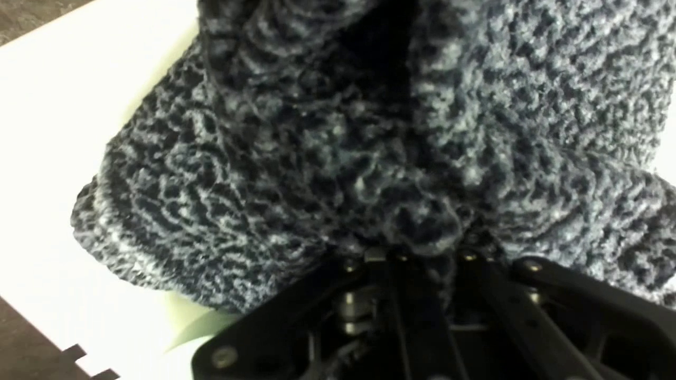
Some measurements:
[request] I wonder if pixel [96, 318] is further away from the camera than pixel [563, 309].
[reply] yes
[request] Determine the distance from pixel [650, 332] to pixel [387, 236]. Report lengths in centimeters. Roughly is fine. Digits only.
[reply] 7
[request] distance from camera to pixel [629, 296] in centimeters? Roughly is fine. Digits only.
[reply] 10
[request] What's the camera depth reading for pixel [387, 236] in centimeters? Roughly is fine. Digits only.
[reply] 12
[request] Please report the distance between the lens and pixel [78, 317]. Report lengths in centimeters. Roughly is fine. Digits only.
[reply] 37
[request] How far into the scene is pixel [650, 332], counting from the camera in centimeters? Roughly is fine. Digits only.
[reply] 9
